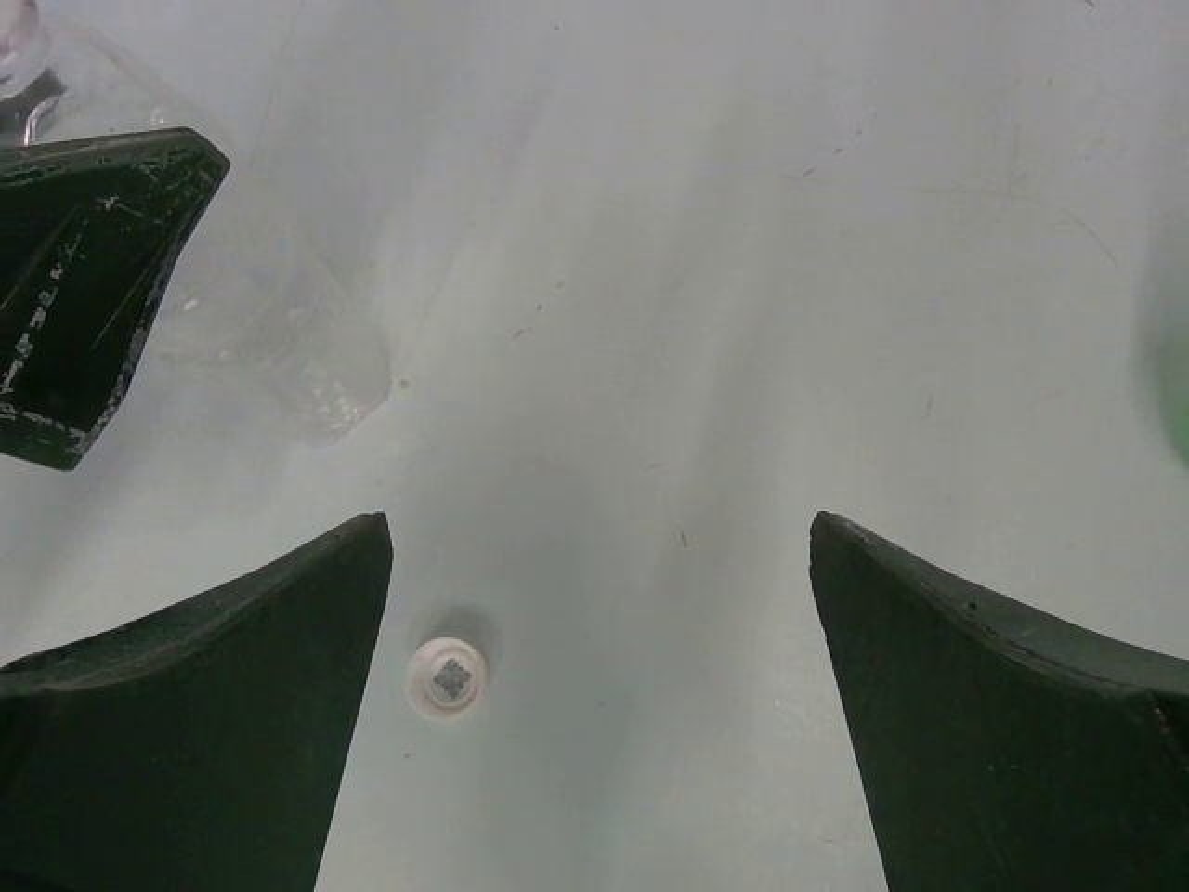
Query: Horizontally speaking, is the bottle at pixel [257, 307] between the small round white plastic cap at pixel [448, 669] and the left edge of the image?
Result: Yes.
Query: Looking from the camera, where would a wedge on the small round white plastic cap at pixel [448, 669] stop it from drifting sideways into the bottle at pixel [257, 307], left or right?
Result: Left.
